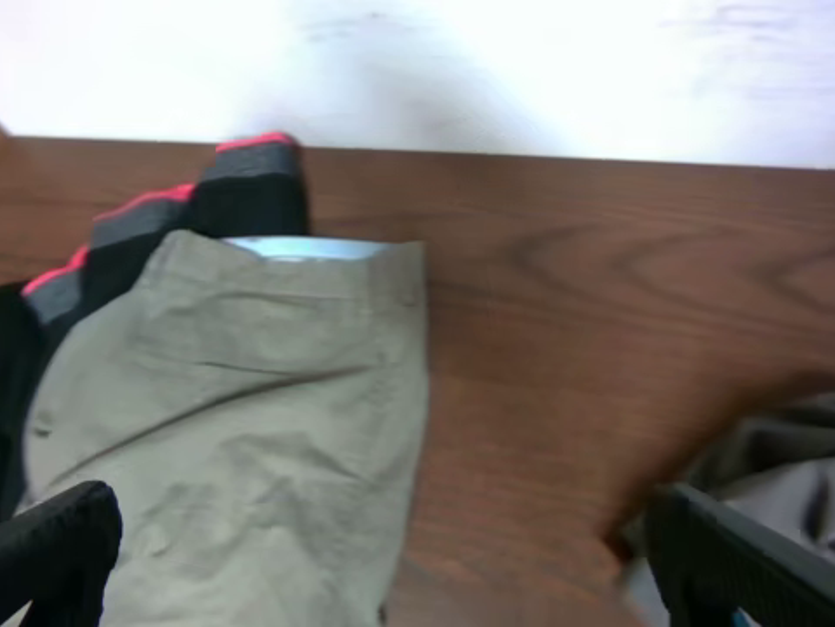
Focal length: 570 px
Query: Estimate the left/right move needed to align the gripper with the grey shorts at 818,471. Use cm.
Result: Roughly 27.7 cm right for the grey shorts at 818,471.
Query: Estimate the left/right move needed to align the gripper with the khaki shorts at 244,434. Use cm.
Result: Roughly 9.9 cm left for the khaki shorts at 244,434.
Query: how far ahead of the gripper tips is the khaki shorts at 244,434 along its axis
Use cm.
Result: 24.6 cm from the fingertips.
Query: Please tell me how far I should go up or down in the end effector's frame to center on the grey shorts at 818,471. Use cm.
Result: The up/down move of the end effector in its own frame that lines it up with the grey shorts at 818,471 is 17.6 cm down.
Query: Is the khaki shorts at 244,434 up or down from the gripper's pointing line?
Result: For pointing at the khaki shorts at 244,434, the required vertical shift in the gripper's frame is down.
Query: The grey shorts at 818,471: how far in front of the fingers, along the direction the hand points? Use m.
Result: 0.208 m.
